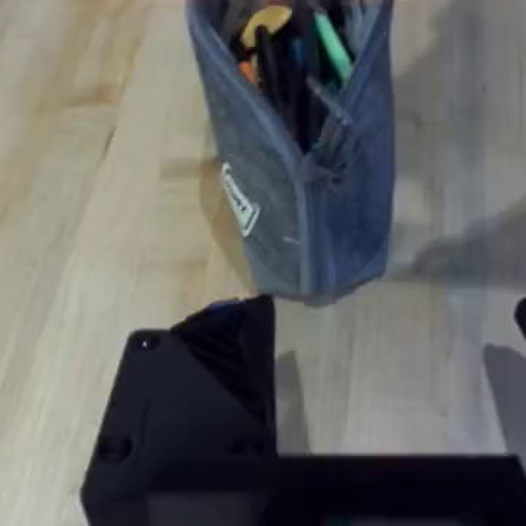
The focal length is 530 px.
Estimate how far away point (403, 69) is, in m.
0.359
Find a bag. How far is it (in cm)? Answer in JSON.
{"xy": [303, 190], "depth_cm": 23.6}
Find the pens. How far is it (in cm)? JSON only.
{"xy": [295, 53], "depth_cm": 33.2}
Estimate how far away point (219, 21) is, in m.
0.328
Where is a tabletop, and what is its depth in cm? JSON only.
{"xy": [3, 336], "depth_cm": 31.8}
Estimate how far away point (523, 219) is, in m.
0.298
